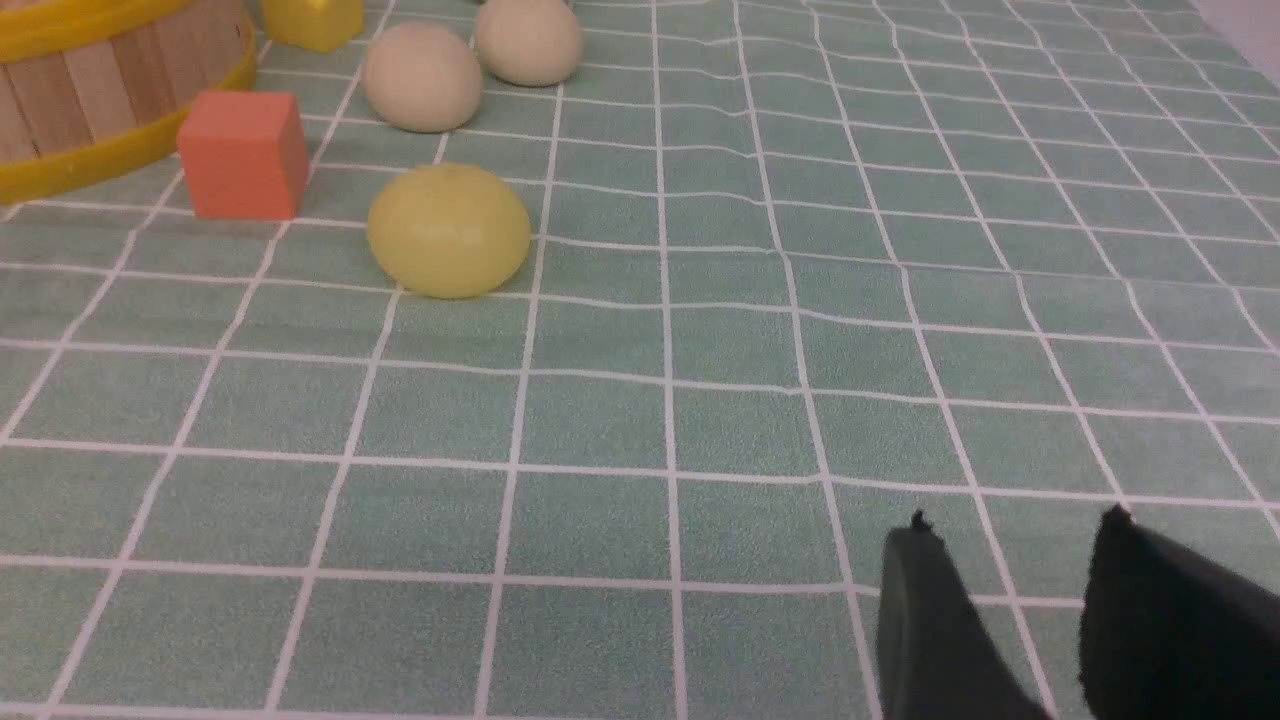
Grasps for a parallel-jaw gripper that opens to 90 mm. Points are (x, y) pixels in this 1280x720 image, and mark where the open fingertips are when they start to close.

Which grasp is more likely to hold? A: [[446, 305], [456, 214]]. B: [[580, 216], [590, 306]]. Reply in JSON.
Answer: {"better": "A", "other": "misses"}

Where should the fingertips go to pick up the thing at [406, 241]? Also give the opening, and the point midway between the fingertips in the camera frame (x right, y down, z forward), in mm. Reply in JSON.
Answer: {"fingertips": [[336, 245], [565, 267]], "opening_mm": 82, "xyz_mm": [-75, -43, 327]}

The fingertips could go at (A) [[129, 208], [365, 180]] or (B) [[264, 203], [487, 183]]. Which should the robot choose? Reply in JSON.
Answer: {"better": "A", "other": "finger_hits_object"}

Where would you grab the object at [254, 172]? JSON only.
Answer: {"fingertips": [[178, 175], [331, 179]]}

